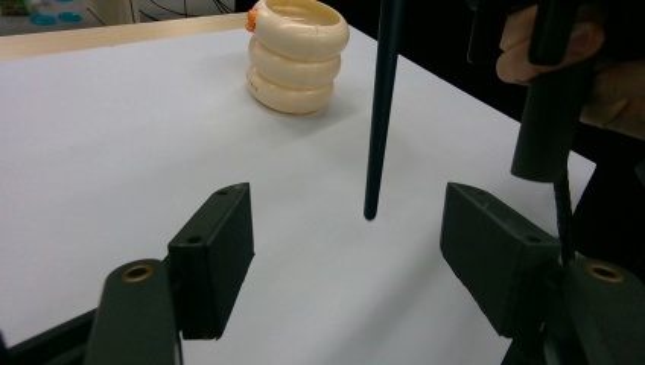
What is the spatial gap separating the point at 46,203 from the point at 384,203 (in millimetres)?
265

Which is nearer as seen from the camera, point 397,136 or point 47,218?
point 47,218

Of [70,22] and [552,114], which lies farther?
[70,22]

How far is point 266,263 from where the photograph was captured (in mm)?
238

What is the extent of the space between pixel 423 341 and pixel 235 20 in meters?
0.553

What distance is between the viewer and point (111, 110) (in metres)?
0.313

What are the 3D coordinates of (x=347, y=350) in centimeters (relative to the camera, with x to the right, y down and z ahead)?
(1.7, 10.7, 20.8)

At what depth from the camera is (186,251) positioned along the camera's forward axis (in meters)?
0.068

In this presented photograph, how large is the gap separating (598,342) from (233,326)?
0.631 feet

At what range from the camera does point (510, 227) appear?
76 mm

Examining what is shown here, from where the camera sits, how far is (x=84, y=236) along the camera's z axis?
0.722ft

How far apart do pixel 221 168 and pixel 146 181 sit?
60 mm

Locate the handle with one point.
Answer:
(381, 114)

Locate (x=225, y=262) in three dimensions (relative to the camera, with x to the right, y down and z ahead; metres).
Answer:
(-0.023, 0.019, 0.079)

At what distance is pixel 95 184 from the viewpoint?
25.1 centimetres

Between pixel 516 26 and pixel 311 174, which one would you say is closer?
pixel 516 26

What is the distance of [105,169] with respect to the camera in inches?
10.34

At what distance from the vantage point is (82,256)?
0.211 meters
